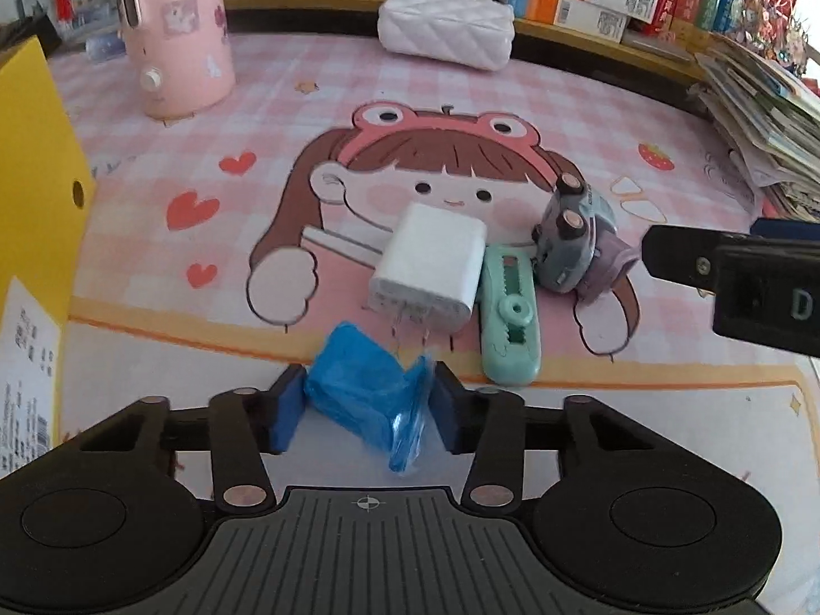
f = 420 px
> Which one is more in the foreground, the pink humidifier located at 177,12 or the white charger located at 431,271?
The white charger sits closer.
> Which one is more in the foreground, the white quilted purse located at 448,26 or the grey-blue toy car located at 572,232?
The grey-blue toy car sits closer.
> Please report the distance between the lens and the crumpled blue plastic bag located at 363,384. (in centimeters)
Estimated at 13.7 centimeters.
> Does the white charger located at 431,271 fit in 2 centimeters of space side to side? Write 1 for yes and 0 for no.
0
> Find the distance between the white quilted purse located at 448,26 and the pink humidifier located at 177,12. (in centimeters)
Straight line: 22.2 centimeters.
